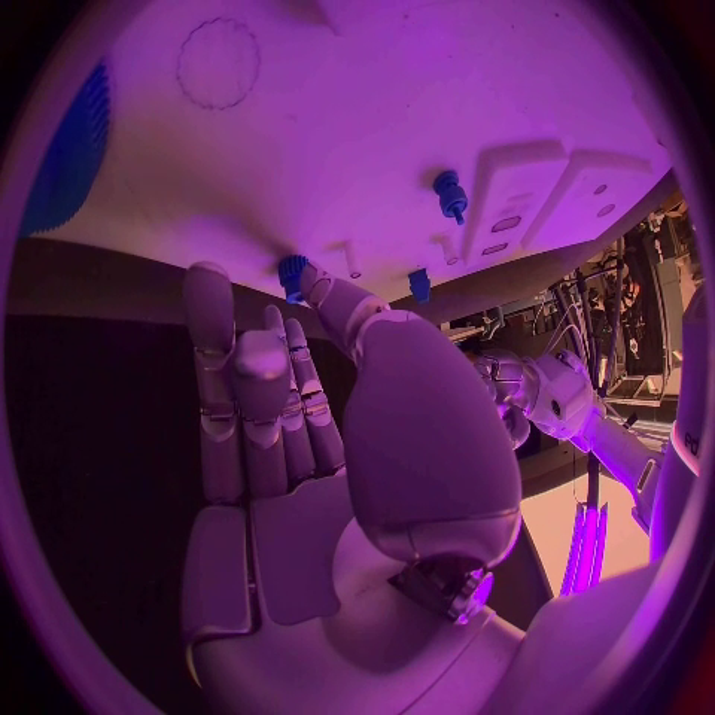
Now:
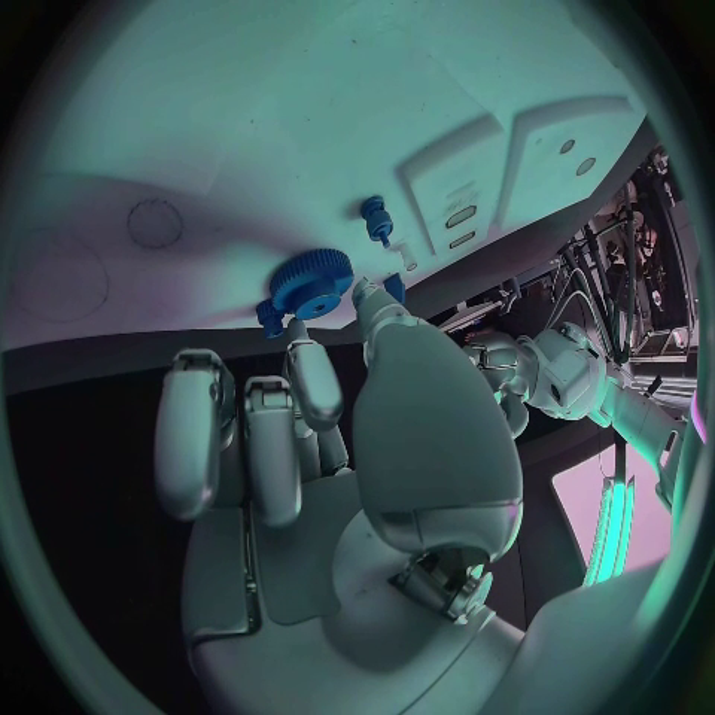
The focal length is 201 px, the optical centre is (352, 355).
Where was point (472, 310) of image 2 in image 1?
[457, 331]
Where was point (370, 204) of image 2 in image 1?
[448, 177]
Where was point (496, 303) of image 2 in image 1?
[479, 328]
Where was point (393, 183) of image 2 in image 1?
[471, 168]
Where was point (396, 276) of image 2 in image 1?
[423, 271]
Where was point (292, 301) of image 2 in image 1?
moved
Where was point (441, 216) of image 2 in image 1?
[494, 217]
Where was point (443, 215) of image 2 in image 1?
[495, 216]
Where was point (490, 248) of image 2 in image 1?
[504, 267]
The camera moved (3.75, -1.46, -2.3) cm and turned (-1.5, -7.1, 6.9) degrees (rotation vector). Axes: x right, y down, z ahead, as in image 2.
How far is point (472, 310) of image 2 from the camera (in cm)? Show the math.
In image 1: (457, 331)
Lens distortion: too large to triangulate
Depth ≈ 130.6 cm
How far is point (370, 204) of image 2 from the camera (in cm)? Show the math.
In image 1: (448, 177)
Lens distortion: too large to triangulate
Depth ≈ 9.1 cm
